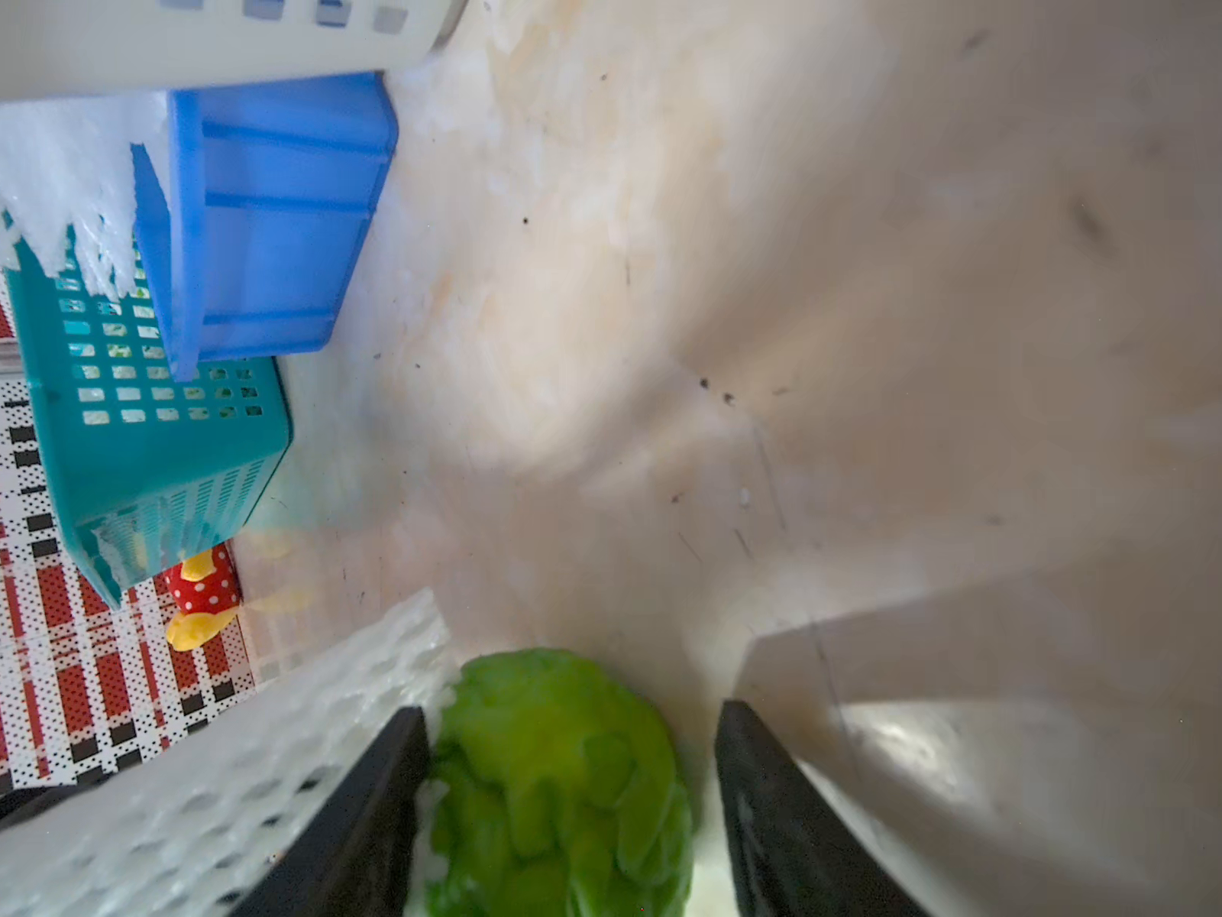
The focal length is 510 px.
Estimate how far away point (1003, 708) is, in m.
0.071
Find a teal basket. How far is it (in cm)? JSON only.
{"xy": [158, 453], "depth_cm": 25.6}
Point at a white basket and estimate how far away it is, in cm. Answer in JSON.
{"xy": [82, 52], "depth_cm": 9.1}
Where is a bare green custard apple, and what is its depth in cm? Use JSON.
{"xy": [560, 832], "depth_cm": 8.7}
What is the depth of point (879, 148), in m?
0.070
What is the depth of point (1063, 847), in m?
0.069
